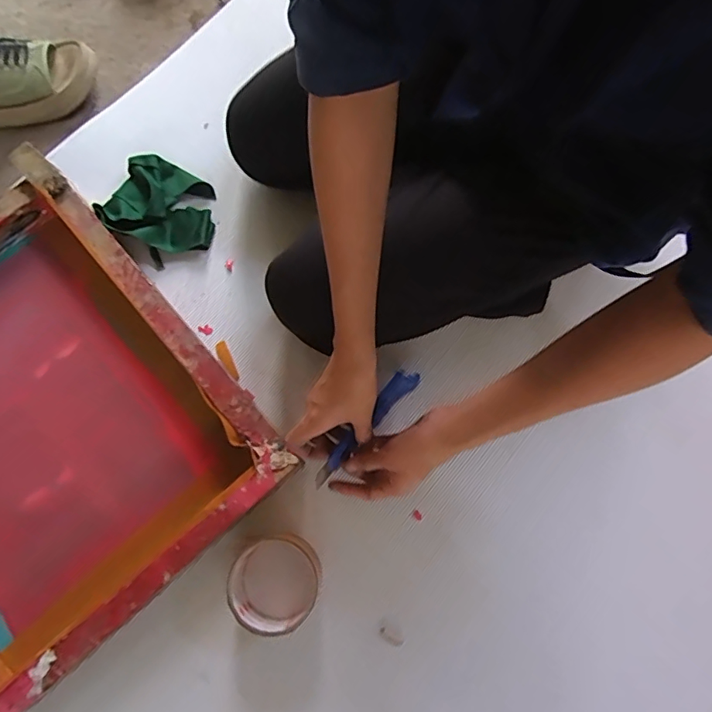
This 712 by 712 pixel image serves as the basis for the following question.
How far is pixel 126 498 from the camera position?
51.9 centimetres

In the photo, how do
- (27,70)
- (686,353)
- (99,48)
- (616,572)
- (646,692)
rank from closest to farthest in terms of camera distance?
(686,353) < (27,70) < (99,48) < (646,692) < (616,572)

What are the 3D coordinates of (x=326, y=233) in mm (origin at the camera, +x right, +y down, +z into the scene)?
(-22, -95, 375)

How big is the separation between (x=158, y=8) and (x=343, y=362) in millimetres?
677

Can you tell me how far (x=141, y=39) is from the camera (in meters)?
0.717

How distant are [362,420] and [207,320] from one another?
0.245 metres

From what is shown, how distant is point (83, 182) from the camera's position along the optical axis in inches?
25.44

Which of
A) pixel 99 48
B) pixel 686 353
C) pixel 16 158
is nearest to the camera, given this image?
pixel 686 353

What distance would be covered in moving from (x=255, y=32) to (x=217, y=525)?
0.690 metres

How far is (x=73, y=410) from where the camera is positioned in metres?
0.537

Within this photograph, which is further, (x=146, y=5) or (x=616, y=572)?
(x=616, y=572)

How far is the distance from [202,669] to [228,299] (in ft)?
1.246

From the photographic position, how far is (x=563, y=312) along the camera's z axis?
0.531 meters

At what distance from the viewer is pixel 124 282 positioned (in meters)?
0.539

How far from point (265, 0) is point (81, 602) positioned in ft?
2.652

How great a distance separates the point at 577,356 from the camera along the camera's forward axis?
1.226 feet

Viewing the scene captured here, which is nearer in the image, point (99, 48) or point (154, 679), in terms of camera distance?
point (154, 679)

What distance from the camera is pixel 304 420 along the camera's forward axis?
44.3 centimetres

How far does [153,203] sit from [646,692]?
114.1 centimetres

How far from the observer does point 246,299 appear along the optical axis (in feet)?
1.879

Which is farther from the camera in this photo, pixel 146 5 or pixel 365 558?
pixel 146 5

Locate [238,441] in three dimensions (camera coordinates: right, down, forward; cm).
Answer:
(-11.7, 8.5, 48.7)

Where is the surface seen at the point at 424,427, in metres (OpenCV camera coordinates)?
(0.061, 0.063, 0.434)
